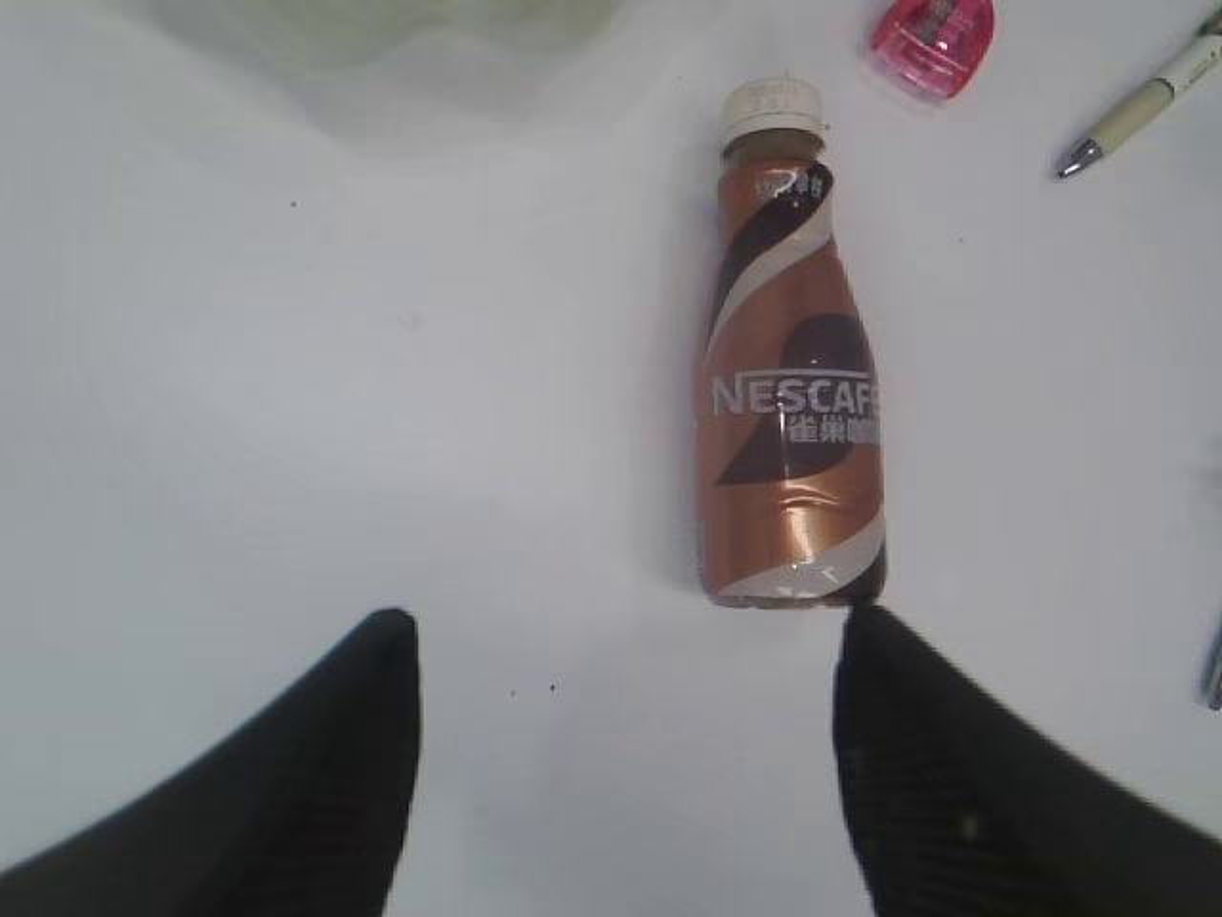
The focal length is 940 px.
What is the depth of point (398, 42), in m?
0.317
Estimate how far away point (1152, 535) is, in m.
0.347
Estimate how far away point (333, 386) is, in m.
0.305
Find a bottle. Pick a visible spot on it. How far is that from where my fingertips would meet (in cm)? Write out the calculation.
Where the fingertips would meet: at (628, 675), depth ≈ 12.0 cm
Bottle: at (787, 386), depth ≈ 27.2 cm
Ahead = object depth − fingertip depth = 27.2 − 12.0 = 15.2 cm
Right of the fingertips ≈ 4.9 cm
Down from the fingertips ≈ -4.4 cm
Straight-line distance = √(ahead² + right² + down²) = √(15.2² + 4.9² + (-4.4)²) = 16.6 cm
